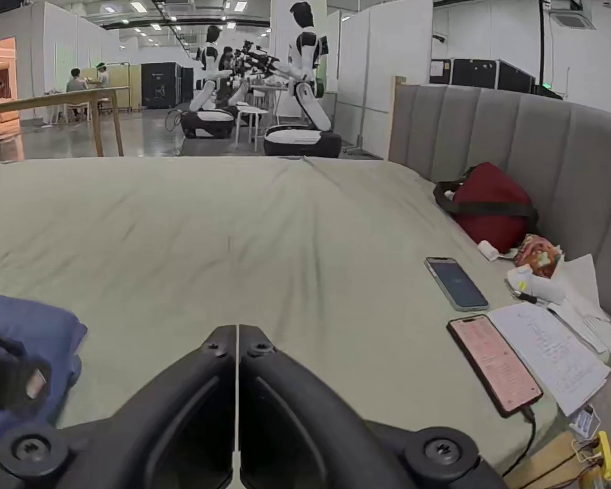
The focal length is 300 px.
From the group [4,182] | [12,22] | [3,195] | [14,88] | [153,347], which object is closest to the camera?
[153,347]

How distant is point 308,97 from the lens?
7.908 ft

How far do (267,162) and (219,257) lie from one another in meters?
0.68

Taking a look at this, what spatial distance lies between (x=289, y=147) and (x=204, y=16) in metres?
6.84

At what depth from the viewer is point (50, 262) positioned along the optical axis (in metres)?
0.36

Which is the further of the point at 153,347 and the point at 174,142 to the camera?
the point at 174,142

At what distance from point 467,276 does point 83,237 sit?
707 millimetres

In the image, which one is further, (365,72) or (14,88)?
(14,88)

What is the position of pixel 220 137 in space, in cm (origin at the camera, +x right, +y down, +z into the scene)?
(-108.4, -139.6, 359.3)

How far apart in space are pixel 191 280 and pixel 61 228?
0.33 metres

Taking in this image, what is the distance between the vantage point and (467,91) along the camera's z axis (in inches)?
29.82

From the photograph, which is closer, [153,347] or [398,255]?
[153,347]

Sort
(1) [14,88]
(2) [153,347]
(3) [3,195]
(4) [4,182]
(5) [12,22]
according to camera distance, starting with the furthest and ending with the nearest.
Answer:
(1) [14,88] > (5) [12,22] > (4) [4,182] > (3) [3,195] > (2) [153,347]

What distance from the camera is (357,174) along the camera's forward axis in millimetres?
1000

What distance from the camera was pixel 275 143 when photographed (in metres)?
2.46

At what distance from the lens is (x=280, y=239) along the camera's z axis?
21.55 inches

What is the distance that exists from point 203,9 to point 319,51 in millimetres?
6650

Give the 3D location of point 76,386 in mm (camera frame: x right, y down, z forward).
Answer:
(-216, 154, 216)

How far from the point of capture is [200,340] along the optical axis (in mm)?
314

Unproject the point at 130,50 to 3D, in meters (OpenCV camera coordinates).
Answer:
(-4.354, -4.995, 5.570)

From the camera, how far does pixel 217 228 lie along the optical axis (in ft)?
1.81

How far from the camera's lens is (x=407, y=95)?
1047mm

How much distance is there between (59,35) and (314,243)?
8046mm
